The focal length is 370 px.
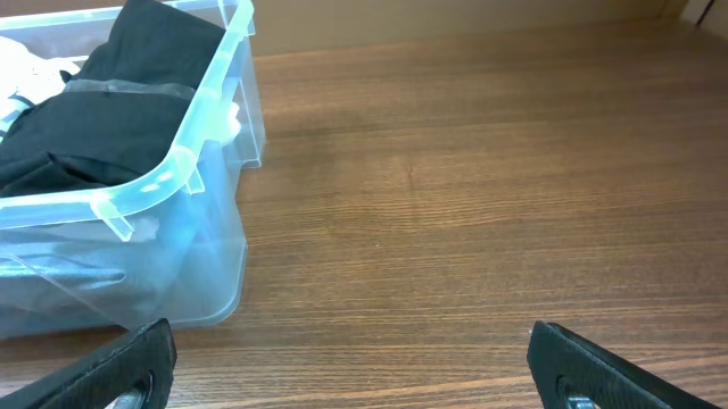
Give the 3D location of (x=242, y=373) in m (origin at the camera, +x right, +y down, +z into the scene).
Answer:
(-0.074, 0.106, 0.229)

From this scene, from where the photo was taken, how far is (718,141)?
363 millimetres

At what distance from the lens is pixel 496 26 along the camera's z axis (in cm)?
58.7

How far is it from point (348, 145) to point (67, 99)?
0.775ft

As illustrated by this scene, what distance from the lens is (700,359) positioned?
0.220 meters

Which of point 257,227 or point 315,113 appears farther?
point 315,113

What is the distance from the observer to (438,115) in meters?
0.425

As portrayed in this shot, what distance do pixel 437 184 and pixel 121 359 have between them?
0.298 metres

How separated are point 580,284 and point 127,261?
0.288 metres

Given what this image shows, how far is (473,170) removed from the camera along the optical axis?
0.353 metres

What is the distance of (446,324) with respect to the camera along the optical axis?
245 mm

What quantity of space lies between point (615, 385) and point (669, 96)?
0.505 metres

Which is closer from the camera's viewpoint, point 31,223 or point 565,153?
point 31,223

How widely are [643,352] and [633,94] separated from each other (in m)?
0.337

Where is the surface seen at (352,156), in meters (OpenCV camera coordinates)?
(-0.009, -0.048, 0.380)

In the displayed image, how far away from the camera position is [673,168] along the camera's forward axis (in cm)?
33.9

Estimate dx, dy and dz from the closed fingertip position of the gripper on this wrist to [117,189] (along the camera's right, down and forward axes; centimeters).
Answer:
(-10.3, -4.1, 6.1)

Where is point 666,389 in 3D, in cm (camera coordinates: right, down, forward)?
(5.1, 3.1, 6.1)

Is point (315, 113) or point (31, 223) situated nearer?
point (31, 223)

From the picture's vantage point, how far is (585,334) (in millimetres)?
234

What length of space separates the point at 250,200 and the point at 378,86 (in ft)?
0.787

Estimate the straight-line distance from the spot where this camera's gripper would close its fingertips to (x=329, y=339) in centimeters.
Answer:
15.8

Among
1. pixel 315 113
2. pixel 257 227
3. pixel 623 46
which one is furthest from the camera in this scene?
pixel 623 46

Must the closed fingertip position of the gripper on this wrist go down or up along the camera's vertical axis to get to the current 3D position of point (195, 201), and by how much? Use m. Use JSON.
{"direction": "up", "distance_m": 0.036}

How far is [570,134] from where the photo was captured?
38.5 centimetres

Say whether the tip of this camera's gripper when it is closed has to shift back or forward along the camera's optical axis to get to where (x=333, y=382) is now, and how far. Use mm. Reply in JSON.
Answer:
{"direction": "forward", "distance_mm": 128}

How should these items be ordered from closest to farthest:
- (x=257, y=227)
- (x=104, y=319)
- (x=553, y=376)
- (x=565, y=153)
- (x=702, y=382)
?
(x=553, y=376) → (x=702, y=382) → (x=104, y=319) → (x=257, y=227) → (x=565, y=153)
